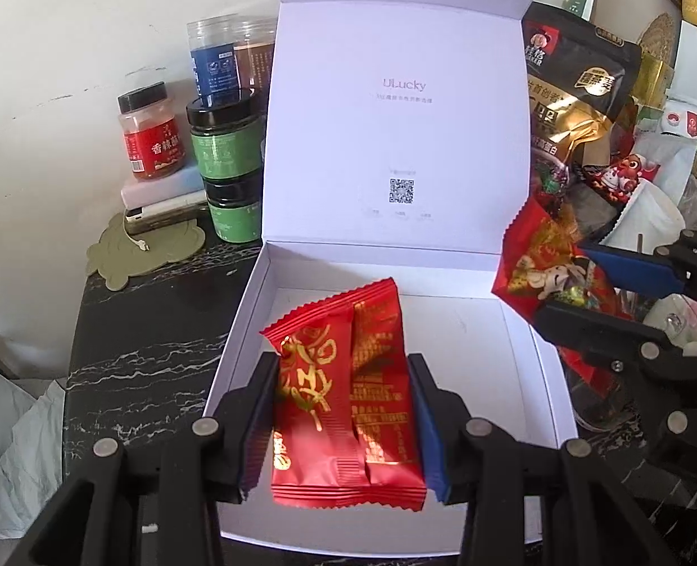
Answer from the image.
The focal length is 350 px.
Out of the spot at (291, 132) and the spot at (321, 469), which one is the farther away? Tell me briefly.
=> Looks like the spot at (291, 132).
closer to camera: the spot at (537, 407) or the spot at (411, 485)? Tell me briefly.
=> The spot at (411, 485) is closer.
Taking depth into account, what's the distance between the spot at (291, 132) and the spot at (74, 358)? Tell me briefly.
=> Roughly 29.7 cm.
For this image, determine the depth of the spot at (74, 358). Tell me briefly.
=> 25.3 cm or so.
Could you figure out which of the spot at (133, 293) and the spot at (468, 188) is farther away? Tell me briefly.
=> The spot at (133, 293) is farther.
